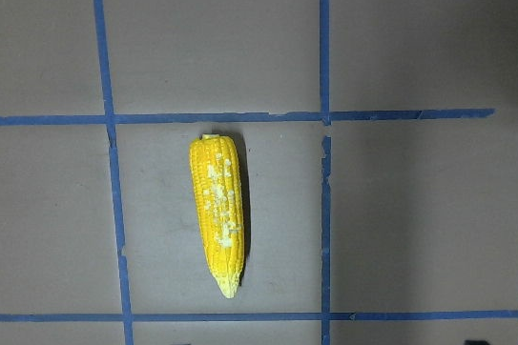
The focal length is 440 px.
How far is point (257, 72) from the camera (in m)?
0.474
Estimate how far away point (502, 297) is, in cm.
52.2
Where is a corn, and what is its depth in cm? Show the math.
Location: (214, 159)
Edge pixels: (210, 134), (232, 297)
Apparent span = sqrt((232 - 210)**2 + (297 - 134)**2) = 164 px
True span ~ 18.2 cm
Distance = focal length * true span / apparent span = 440 * 18.2 / 164 = 48.8 cm
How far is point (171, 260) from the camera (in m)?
0.518
